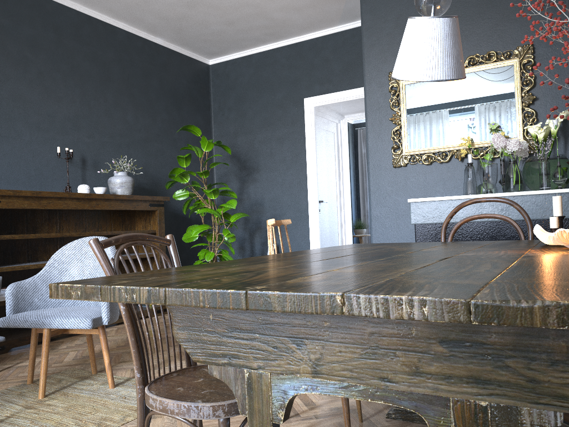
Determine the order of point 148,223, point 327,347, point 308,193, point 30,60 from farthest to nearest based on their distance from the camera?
point 308,193 → point 148,223 → point 30,60 → point 327,347

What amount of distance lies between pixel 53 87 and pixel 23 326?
8.68 feet

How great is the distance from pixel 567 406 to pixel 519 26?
3508 mm

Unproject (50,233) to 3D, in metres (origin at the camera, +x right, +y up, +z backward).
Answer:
(-1.85, -0.10, -3.90)

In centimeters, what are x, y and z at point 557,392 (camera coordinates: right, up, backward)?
(38, -24, -69)

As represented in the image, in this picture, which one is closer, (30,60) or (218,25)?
(30,60)

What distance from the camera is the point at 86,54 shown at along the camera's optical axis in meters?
4.73

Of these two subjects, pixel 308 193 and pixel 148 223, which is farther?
pixel 308 193

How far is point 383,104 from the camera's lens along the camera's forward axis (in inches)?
158

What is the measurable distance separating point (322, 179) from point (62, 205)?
9.81 ft

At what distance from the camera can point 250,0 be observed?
4.73m

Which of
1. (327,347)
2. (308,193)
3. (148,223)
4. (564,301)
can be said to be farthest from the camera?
(308,193)

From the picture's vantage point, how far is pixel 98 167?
479cm

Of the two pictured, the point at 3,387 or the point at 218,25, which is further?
the point at 218,25

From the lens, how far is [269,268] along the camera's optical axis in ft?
3.73

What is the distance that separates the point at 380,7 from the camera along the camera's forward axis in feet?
13.2

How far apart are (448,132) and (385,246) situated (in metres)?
2.09

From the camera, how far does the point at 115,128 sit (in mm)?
4995

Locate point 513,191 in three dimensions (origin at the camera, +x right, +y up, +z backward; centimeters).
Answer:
(150, 20, -324)

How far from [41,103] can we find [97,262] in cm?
217

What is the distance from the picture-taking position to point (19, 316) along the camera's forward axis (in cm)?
259

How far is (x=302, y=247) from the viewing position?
225 inches

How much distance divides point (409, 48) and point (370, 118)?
11.2ft
